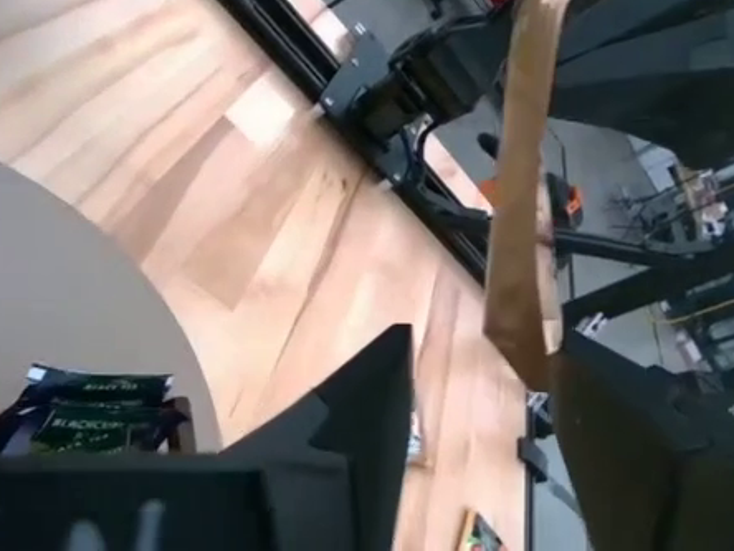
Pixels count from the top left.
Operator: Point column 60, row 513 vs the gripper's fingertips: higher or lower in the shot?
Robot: Lower
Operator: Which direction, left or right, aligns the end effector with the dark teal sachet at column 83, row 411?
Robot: Left
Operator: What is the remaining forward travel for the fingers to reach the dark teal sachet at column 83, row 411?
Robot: Around 0.079 m
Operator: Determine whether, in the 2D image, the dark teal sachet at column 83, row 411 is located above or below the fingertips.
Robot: Below
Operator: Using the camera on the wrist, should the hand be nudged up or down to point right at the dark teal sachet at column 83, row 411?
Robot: Down
